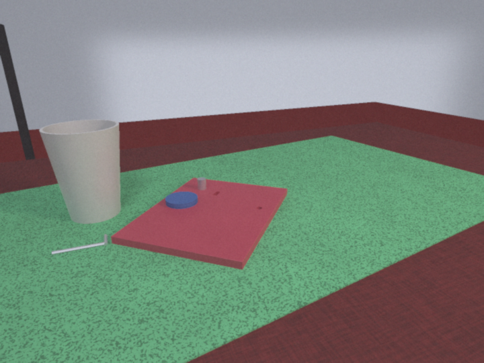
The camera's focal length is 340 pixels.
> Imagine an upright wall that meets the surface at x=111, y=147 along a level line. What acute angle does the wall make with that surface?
7°
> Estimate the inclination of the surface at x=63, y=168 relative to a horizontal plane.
83°
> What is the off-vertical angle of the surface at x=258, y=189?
90°
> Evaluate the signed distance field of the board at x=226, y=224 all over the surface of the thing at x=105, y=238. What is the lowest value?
0.4 centimetres
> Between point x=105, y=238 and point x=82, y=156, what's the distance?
9.3 centimetres
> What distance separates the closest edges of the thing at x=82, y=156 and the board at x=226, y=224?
3.9 centimetres
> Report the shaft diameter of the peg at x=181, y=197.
4.1 centimetres
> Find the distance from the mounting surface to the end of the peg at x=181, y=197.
0.7 centimetres
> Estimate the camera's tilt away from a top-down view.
69°
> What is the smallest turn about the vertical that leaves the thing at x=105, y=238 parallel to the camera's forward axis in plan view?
70°
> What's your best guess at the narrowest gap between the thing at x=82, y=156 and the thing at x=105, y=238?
4.0 centimetres
